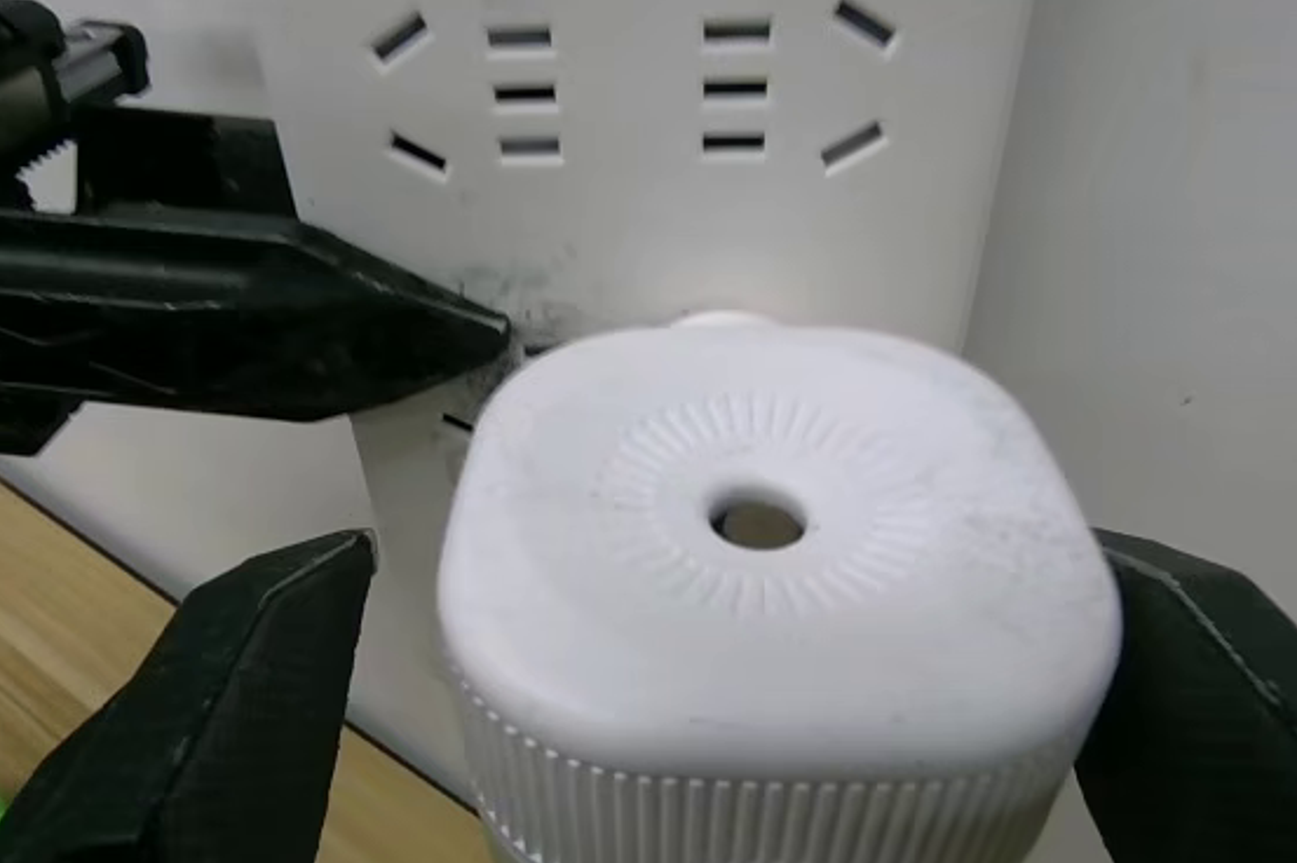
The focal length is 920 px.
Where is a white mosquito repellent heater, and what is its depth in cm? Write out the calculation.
Pixel: (768, 603)
Edges: (446, 669), (1115, 669)
Size in pixels = 1115 - 446 = 669 px
Physical size ≈ 5.1 cm
Distance from the camera = focal length · physical size / size in pixels = 920 · 5.1 / 669 = 7.0 cm
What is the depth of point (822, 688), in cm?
6.6
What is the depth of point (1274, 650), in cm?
6.9
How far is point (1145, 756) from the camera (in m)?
0.08
